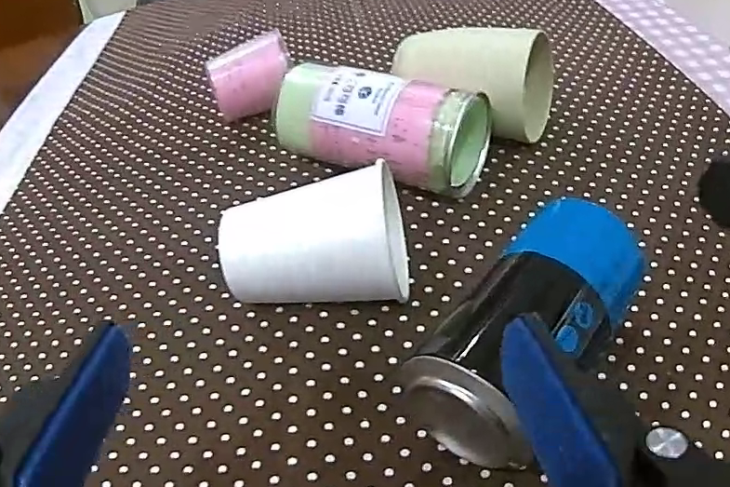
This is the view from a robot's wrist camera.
- Which way should I slide the crop box to centre the pink lid, left or right?
- Left
- A tool is carried from the pink-and-green cup at (383, 126) straight over to the pink lid. Does it head right or left in the picture?
- Left
- If the hand sits mid-frame, which side of it, right or left, has less room to spare because of the pale green cup at (507, 66)?
- Right
- Reading the objects left to right like words in a sentence, does the white paper cup at (313, 237) come after or before the pale green cup at (507, 66)?
- Before
